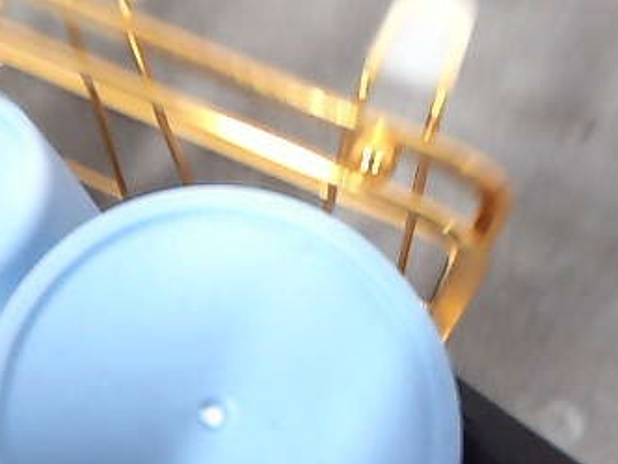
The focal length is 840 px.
The point at x=337, y=435 is at a depth of 3.8 in.
The scene depth at the point at x=313, y=384 is 3.8 in.
From the viewpoint of this photo, the point at x=267, y=252 is 3.9 in away.
The camera is separated from the point at x=564, y=369 by 12.1 in.
Looking through the camera, the point at x=231, y=444 is about 3.7 in away.
The point at x=505, y=416 lies at roughly 4.4 in from the camera.
